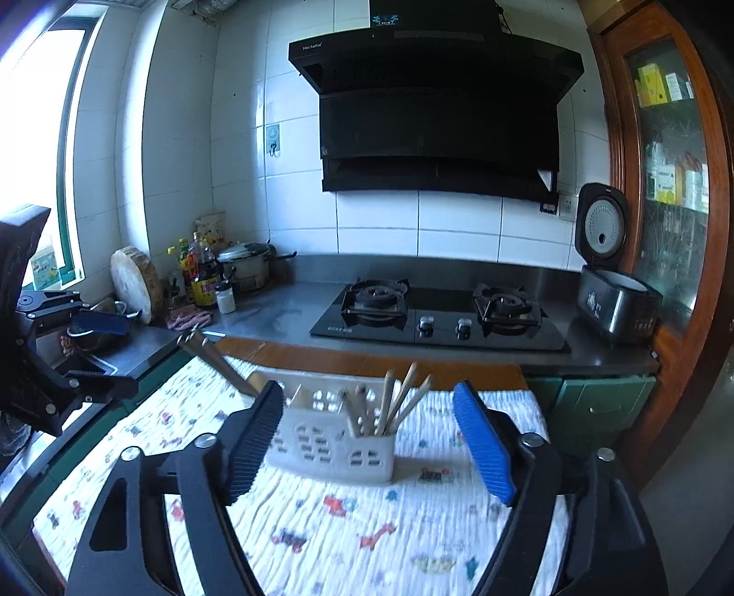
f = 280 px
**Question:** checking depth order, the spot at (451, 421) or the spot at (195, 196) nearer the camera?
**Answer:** The spot at (451, 421).

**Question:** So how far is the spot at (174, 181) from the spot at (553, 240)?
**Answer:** 160.5cm.

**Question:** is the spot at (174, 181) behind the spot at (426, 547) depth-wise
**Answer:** Yes.

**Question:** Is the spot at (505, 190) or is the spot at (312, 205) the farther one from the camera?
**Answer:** The spot at (312, 205).

